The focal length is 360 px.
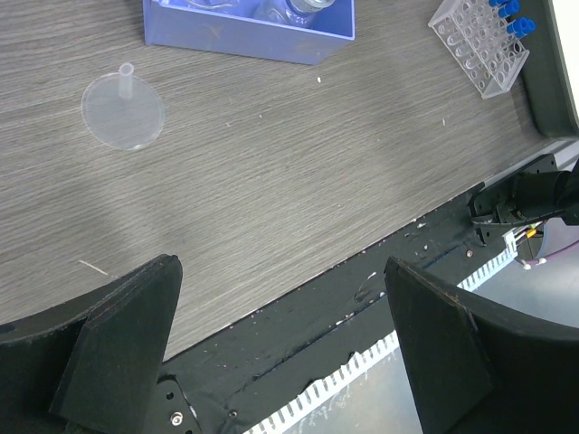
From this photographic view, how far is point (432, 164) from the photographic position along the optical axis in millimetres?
446

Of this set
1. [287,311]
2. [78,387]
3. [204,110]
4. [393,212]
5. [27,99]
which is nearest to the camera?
[78,387]

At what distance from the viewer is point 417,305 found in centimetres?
11.3

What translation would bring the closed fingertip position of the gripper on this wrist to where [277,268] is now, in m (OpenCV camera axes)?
(-0.010, 0.031, 0.207)

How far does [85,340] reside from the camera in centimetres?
7.8

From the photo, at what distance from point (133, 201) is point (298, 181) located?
0.515 ft

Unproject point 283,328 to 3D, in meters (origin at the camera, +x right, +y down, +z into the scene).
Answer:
(-0.007, 0.111, 0.359)

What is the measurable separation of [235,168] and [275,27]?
125 millimetres

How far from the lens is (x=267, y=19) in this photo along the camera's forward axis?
0.955 feet

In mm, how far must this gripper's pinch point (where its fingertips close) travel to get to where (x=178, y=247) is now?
191

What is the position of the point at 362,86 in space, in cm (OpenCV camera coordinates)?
(8.1, -14.9, 39.7)

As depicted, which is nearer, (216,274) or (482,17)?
(216,274)

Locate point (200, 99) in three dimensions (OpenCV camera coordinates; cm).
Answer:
(-8.1, -10.9, 32.0)

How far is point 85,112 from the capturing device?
0.923 ft

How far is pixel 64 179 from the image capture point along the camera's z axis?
0.276 metres

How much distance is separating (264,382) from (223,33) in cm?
32.0

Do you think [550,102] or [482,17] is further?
[550,102]

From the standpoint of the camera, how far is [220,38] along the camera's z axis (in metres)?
0.295

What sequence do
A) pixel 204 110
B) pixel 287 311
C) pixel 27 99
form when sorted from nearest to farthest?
pixel 27 99 < pixel 204 110 < pixel 287 311

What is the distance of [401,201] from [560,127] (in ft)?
0.943

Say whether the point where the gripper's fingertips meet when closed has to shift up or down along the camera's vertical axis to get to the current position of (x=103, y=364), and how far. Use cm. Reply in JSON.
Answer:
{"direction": "down", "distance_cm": 1.7}

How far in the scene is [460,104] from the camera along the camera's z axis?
0.465 m

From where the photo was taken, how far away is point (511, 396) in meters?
0.067

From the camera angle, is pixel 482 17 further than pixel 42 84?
Yes

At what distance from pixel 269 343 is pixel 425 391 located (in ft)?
0.863

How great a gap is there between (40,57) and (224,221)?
0.192m

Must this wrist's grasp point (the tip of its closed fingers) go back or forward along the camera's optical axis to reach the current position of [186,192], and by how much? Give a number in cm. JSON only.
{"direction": "forward", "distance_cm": 16.7}
